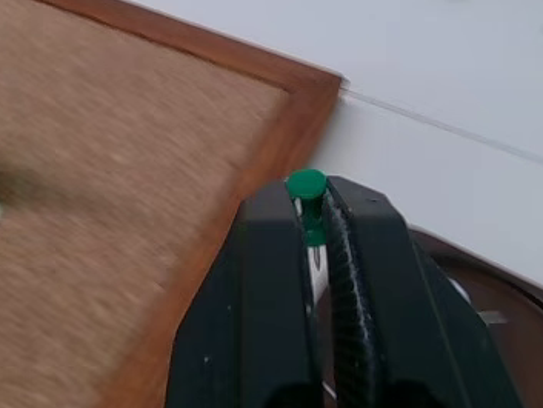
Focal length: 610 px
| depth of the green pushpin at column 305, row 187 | 9.8 centimetres |
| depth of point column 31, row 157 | 18.3 centimetres |
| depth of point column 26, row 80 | 20.4 centimetres |
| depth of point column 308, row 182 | 9.9 centimetres |
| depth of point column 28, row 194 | 17.4 centimetres |
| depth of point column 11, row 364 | 14.3 centimetres |
